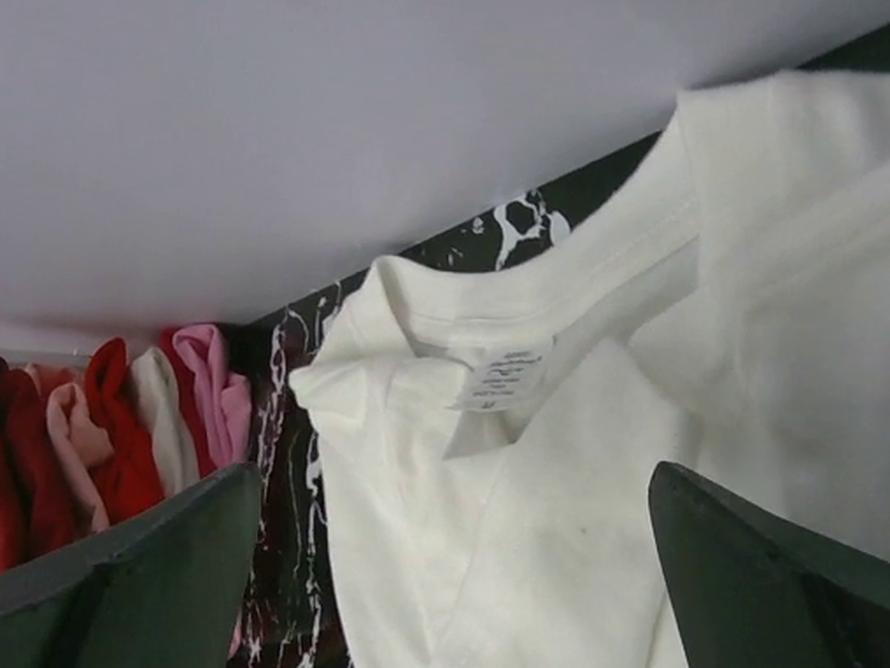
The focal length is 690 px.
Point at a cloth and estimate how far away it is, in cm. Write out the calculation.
Pixel: (221, 393)
Edges: (197, 399), (246, 382)
Apparent span = √((246 − 197)² + (399 − 382)²) = 52 px
Actual span ≈ 3.6 cm
Distance from the camera = focal length × actual span / apparent span = 690 × 3.6 / 52 = 47.8 cm
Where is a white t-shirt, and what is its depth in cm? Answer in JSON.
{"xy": [775, 314], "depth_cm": 14.5}
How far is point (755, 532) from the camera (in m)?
0.102
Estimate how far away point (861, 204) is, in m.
0.132
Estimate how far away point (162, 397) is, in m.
0.440
